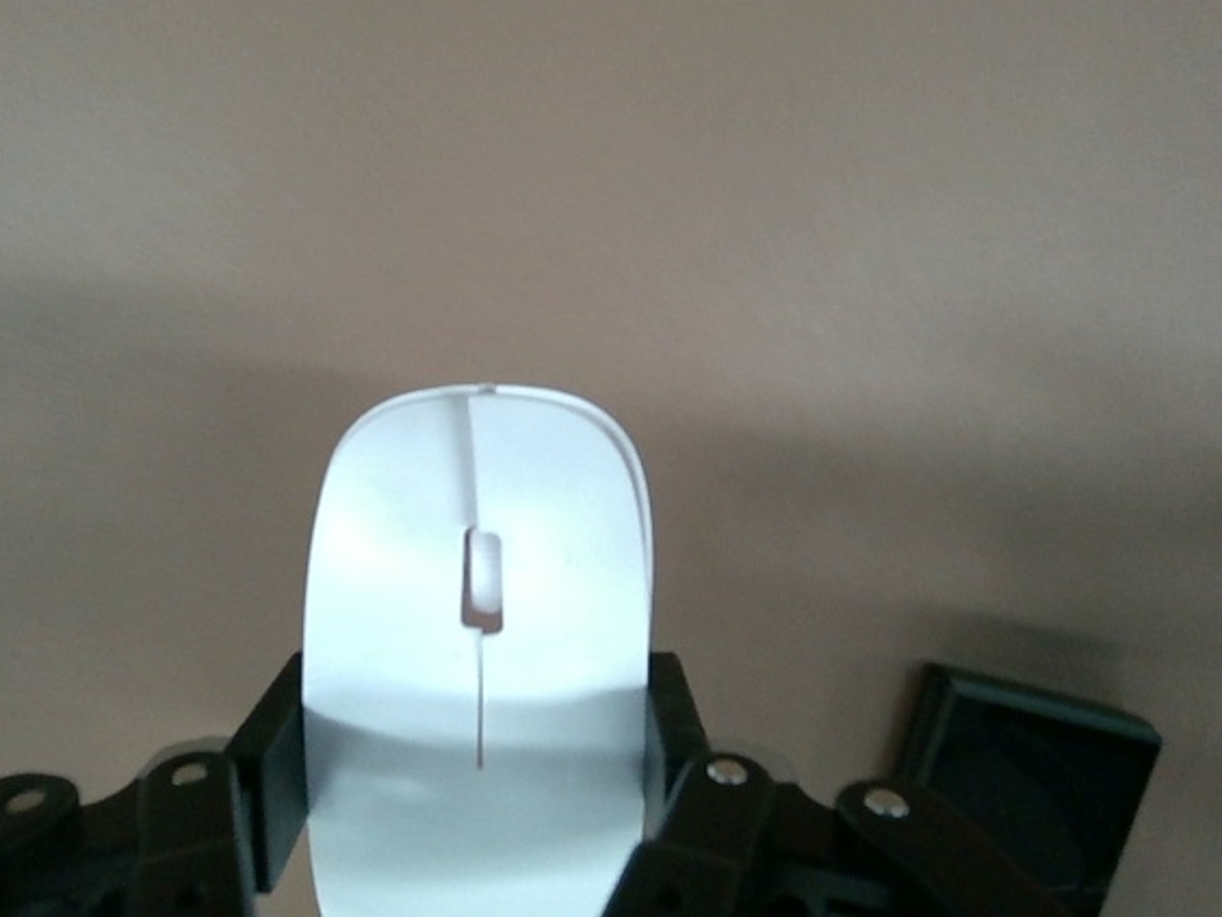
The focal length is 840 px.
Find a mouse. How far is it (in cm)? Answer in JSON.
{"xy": [477, 601], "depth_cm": 13.7}
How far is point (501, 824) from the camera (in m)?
0.145
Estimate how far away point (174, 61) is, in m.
0.240
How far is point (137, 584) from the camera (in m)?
0.253
